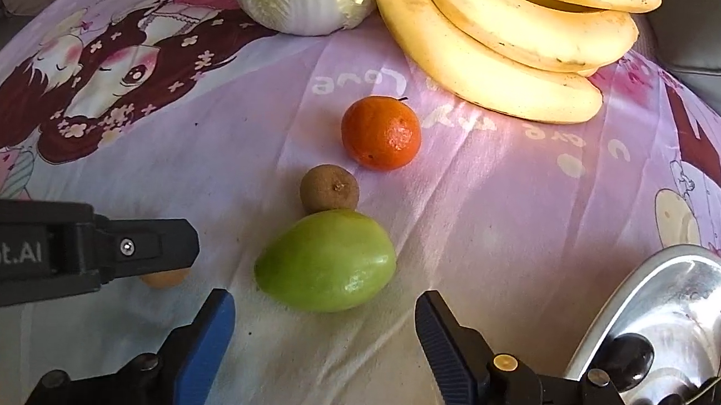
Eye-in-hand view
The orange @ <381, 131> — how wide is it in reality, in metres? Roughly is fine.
0.04 meters
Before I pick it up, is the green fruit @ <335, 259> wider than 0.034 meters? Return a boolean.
true
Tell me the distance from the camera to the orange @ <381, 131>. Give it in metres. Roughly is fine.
0.14 meters
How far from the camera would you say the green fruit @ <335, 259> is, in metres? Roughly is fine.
0.12 meters
